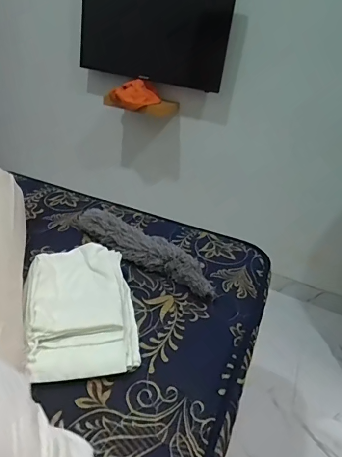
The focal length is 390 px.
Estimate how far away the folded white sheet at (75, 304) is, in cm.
73.9
